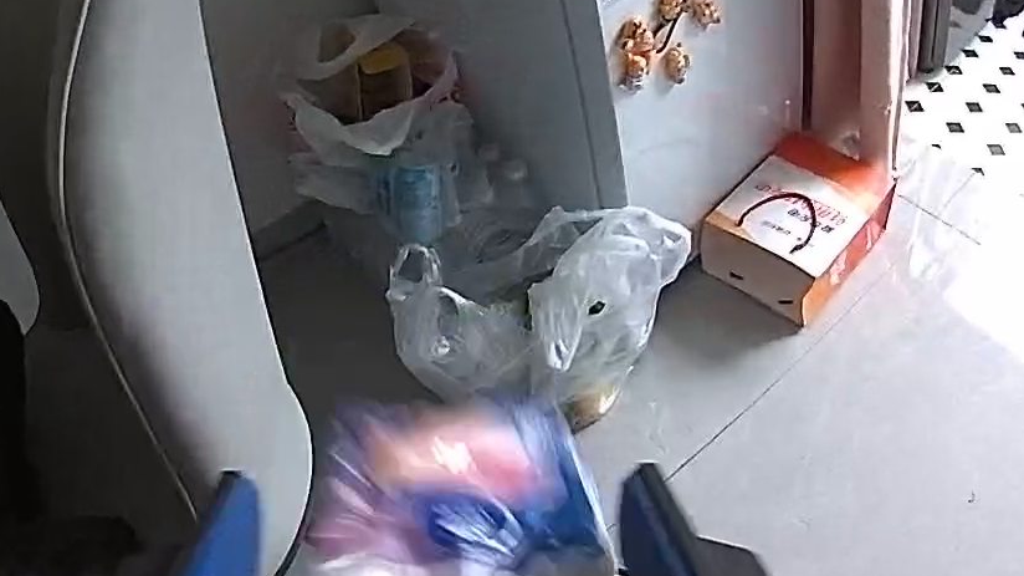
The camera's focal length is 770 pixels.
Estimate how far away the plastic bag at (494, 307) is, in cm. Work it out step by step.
Physical size ≈ 33.1 cm
Opposite edges: (392, 307), (655, 307)
Size in pixels = 655 - 392 = 263 px
Depth = focal length * physical size / size in pixels = 770 * 33.1 / 263 = 96.9 cm
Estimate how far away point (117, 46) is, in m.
0.315
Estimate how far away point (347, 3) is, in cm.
119.6
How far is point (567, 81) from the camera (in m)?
0.907
